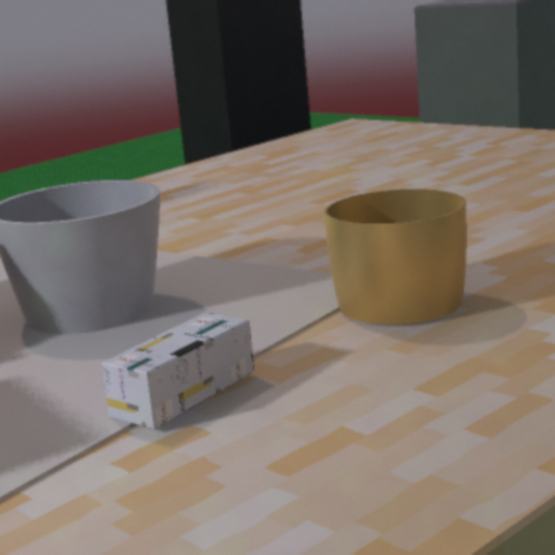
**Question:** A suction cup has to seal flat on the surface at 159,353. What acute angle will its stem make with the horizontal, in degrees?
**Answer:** 90

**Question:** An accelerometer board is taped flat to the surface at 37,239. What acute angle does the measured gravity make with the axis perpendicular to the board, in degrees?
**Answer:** 81

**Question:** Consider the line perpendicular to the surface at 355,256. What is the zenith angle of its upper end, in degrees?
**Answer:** 88

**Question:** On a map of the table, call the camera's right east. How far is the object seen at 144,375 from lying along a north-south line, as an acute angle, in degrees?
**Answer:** 38

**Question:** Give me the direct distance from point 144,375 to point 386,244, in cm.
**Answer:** 16.2

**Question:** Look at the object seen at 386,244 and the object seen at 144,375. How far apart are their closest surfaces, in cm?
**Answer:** 8.1

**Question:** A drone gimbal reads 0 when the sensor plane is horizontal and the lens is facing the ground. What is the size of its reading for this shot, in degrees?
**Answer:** 73

